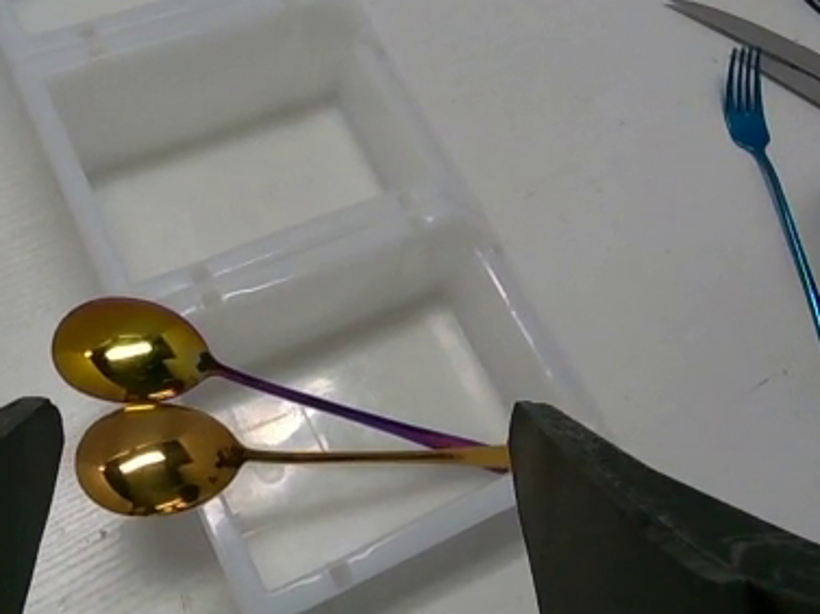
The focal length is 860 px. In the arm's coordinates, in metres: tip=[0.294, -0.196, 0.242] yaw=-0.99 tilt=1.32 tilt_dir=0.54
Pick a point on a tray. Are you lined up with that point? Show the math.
Tray: at (373, 556)
Where the gripper would land if it went straight down: (230, 563)
Gap right in the picture ≈ 0.048 m
Gap up in the picture ≈ 0.004 m
Picture right, in the arm's axes = (cos(yaw), sin(yaw)) = (cos(-0.99), sin(-0.99)) = (0.549, -0.836)
Picture up, in the arm's axes = (-sin(yaw), cos(yaw)) = (0.836, 0.549)
Move = gap right × picture right + gap up × picture up = 0.048 × (0.549, -0.836) + 0.004 × (0.836, 0.549) = (0.030, -0.038) m
Target = tip + move = (0.294, -0.196) + (0.030, -0.038) = (0.324, -0.234) m
Length of the move = √(0.030² + (-0.038)²) = 0.048 m
Lined up (within 0.02 m)? 0.048 ≥ 0.02, so no
